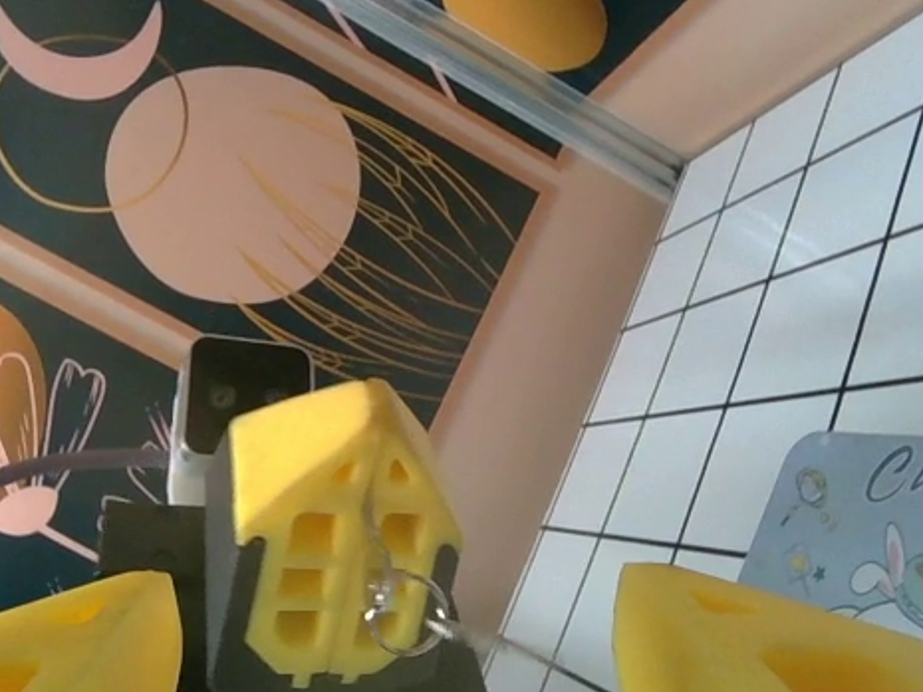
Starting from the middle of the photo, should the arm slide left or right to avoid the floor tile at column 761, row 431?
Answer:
left
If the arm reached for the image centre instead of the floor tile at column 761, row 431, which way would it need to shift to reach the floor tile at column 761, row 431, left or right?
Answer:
right
